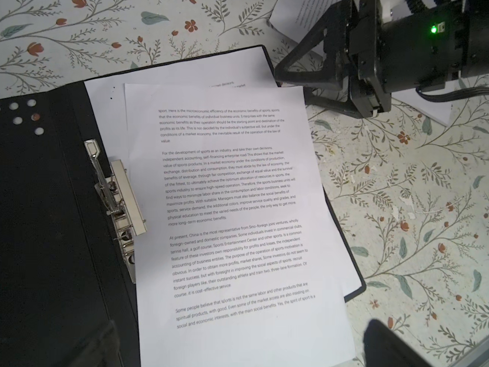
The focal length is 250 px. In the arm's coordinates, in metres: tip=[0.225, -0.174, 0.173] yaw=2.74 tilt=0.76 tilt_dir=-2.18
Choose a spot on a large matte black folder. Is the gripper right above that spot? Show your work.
Large matte black folder: at (7, 286)
Spot straight below the gripper: (205, 295)
Error right in the image ≈ -0.168 m
Error up in the image ≈ 0.010 m
Image right, in the arm's axes = (cos(yaw), sin(yaw)) = (cos(2.74), sin(2.74)) = (-0.920, 0.391)
Image up, in the arm's axes = (-sin(yaw), cos(yaw)) = (-0.391, -0.920)
Move = error right · image right + error up · image up = -0.168 · (-0.920, 0.391) + 0.010 · (-0.391, -0.920) = (0.151, -0.075) m
Target = tip + move = (0.225, -0.174) + (0.151, -0.075) = (0.376, -0.249) m
Distance to move = √(0.151² + (-0.075)²) = 0.169 m
Lined up (within 0.02 m)? 0.169 ≥ 0.02, so no
